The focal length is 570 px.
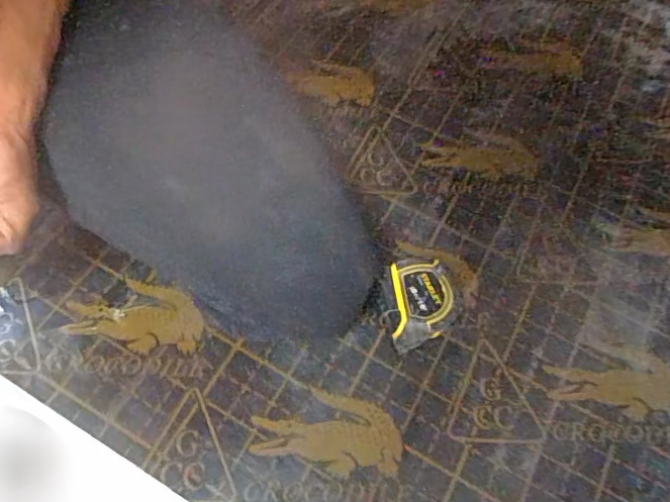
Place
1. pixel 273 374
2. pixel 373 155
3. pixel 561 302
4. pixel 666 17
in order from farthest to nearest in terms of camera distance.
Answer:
pixel 666 17
pixel 373 155
pixel 561 302
pixel 273 374

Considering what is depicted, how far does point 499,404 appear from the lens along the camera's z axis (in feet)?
1.570

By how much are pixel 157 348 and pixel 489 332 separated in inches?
11.31

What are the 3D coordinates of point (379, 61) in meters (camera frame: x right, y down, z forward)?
(0.050, -0.222, 0.665)

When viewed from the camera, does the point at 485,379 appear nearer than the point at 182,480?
No

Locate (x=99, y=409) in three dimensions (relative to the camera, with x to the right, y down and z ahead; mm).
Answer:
(-189, 127, 443)

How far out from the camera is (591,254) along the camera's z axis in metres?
0.551

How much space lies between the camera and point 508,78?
67.6 centimetres

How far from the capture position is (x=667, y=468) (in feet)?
1.535

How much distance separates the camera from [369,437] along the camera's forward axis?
45.8cm

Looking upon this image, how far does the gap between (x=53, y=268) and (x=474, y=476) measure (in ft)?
1.305

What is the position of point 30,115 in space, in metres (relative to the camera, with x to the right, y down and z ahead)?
(-0.193, -0.086, 0.344)

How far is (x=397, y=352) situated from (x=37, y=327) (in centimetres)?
30.8

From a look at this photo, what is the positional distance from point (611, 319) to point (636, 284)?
0.046m

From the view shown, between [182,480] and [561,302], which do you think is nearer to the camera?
[182,480]

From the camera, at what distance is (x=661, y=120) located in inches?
24.33

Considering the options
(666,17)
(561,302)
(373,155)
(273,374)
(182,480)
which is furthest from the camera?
(666,17)

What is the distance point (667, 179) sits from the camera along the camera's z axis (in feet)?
1.898

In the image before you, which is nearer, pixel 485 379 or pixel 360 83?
pixel 485 379

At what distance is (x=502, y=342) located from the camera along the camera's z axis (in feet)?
1.651

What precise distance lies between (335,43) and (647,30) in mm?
358

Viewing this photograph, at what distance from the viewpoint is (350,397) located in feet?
1.548
